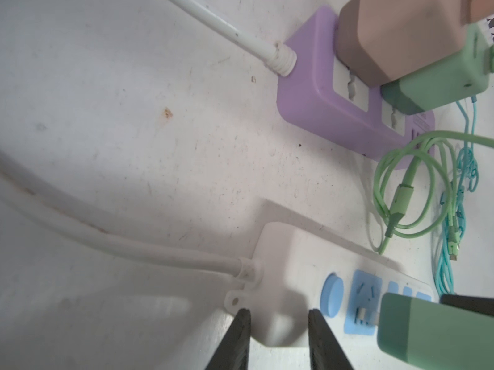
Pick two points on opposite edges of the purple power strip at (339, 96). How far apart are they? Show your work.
Actual size: about 10.3 cm
Edge pixels: (286, 42), (391, 149)
Apparent size = sqrt((391 - 286)^2 + (149 - 42)^2) = 150 px
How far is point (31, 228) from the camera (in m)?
0.068
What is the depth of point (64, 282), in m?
0.072
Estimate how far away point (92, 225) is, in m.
0.076
